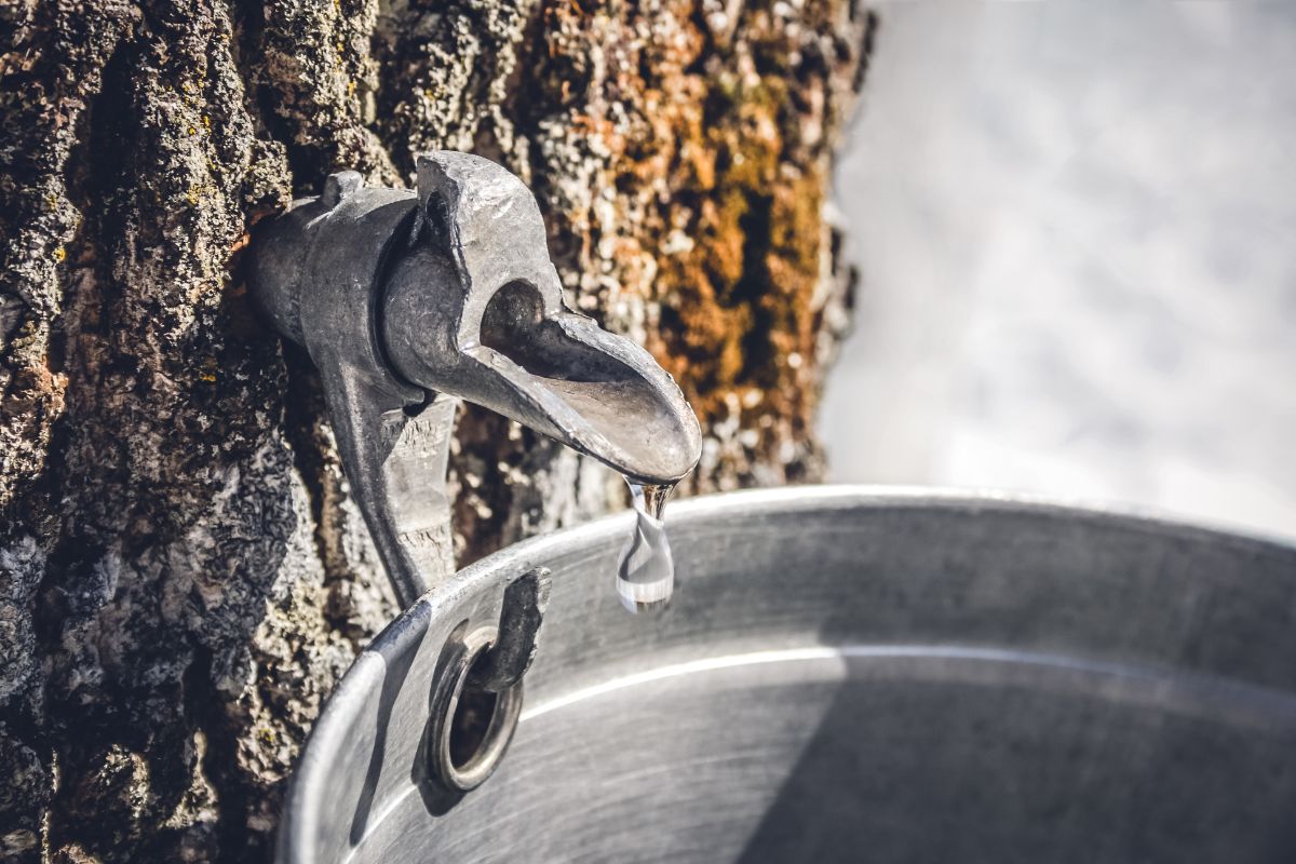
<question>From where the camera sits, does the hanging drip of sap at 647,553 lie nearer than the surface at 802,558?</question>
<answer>Yes.</answer>
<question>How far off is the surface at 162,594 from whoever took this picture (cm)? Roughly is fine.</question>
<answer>23 cm or so.</answer>
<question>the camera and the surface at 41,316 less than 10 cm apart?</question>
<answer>No.</answer>
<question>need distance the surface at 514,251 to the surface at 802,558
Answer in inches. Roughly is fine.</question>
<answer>Best guess: 3 in.</answer>
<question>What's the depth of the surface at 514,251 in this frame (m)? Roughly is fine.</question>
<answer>I'd estimate 0.20 m.</answer>
